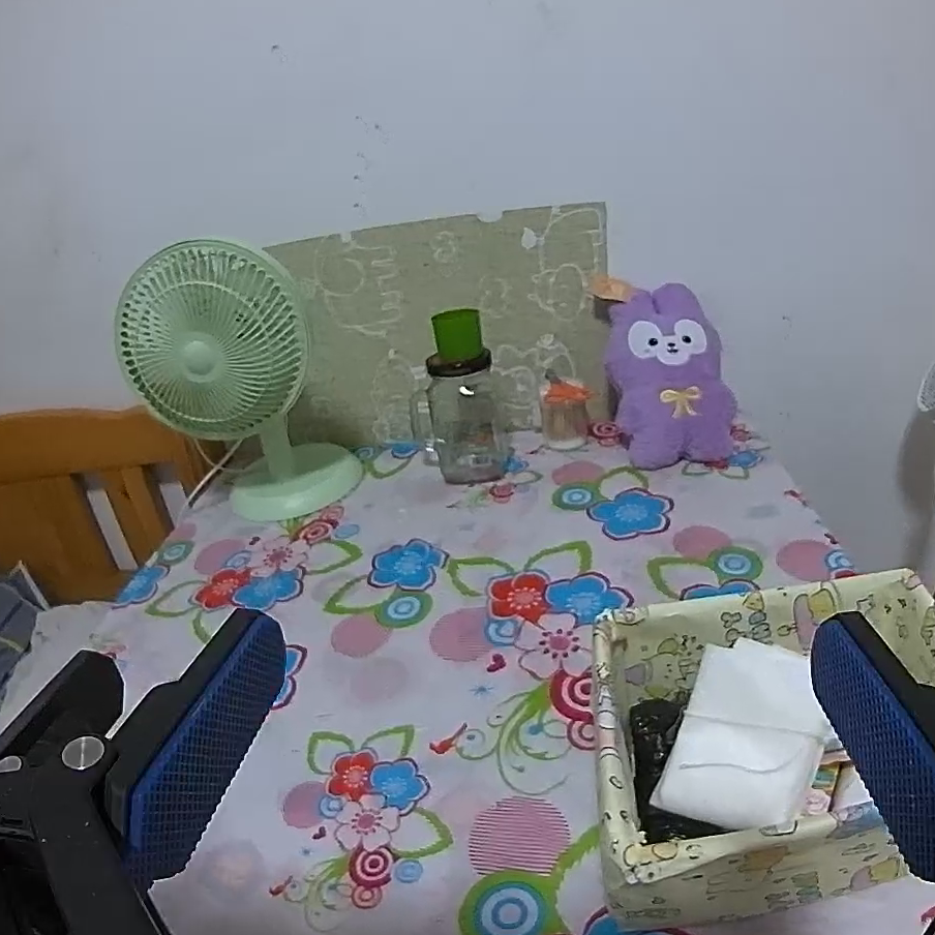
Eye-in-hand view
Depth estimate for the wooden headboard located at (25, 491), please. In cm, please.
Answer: 81.4 centimetres
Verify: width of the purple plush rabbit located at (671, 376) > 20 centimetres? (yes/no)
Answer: no
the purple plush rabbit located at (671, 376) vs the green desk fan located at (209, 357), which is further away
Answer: the purple plush rabbit
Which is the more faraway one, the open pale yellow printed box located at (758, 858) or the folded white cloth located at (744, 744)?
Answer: the folded white cloth
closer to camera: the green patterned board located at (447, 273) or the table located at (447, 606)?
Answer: the table
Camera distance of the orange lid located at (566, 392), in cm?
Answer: 72.6 centimetres
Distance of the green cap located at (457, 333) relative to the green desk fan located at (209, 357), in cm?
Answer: 25.7 centimetres
